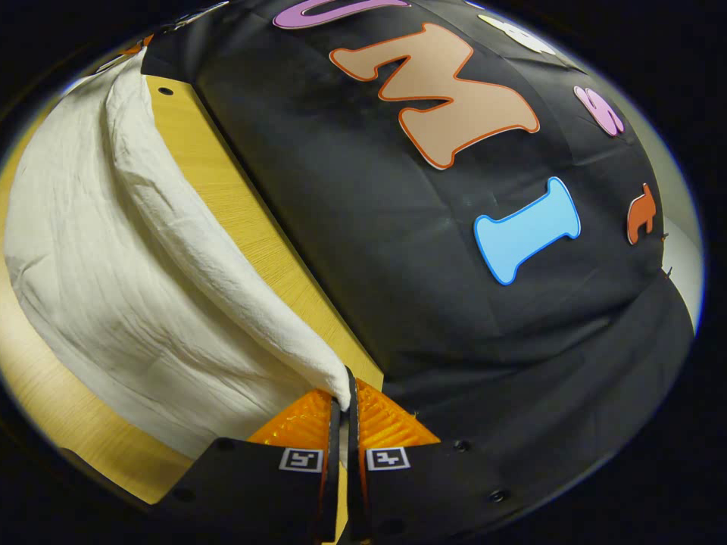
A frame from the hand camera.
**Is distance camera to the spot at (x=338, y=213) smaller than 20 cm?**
no

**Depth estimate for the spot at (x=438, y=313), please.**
roughly 50.5 cm

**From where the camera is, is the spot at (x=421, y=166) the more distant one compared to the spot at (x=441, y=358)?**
no

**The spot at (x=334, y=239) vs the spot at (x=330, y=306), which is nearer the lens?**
the spot at (x=334, y=239)

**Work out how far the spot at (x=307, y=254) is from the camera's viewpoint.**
roughly 52.1 cm

